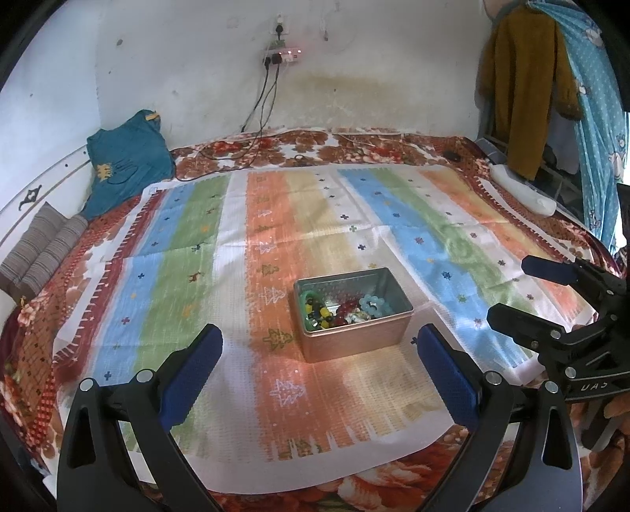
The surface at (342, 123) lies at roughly 103.4 cm from the camera.
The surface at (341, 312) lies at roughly 35.4 cm from the camera.
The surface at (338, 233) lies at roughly 51.6 cm from the camera.
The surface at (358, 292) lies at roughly 36.5 cm from the camera.
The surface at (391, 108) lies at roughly 100.0 cm from the camera.
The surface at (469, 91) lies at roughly 93.2 cm from the camera.
